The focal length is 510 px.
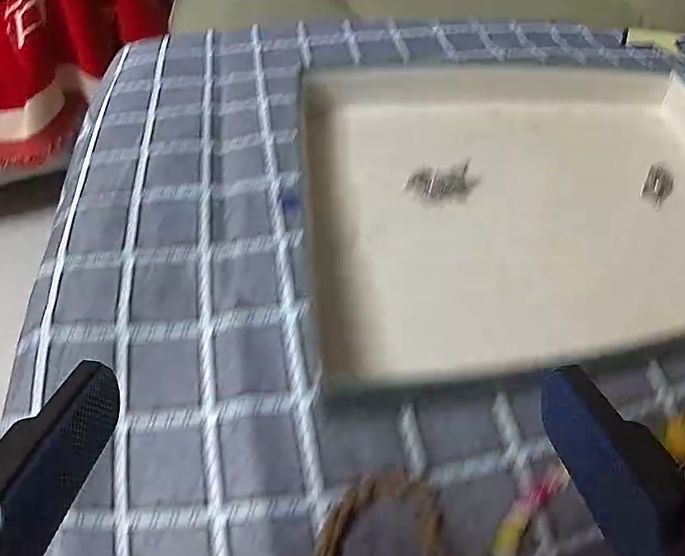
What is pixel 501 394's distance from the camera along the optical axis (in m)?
0.195

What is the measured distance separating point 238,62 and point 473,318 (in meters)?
0.271

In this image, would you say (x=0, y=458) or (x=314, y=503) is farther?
(x=314, y=503)

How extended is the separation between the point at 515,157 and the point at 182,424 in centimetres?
23.1

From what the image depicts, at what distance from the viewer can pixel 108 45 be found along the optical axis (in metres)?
0.691

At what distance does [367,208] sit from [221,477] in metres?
0.149

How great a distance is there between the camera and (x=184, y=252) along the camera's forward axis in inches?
9.65

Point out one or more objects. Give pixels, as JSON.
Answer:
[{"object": "pink-yellow bracelet", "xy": [527, 544]}, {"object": "brown woven bracelet", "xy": [378, 555]}]

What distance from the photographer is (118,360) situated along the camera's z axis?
0.208 meters

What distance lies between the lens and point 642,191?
26.6 cm

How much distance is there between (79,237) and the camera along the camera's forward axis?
244mm

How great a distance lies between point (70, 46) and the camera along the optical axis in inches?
26.18

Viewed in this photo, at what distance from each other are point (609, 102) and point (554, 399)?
309 mm

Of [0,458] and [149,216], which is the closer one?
[0,458]

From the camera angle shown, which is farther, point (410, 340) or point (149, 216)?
point (149, 216)

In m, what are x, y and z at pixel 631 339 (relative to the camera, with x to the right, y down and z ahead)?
(0.134, 0.032, 0.209)

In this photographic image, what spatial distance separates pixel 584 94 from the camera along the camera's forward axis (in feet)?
1.039

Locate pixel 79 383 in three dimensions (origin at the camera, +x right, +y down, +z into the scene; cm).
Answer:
(-5.2, 2.2, 9.0)
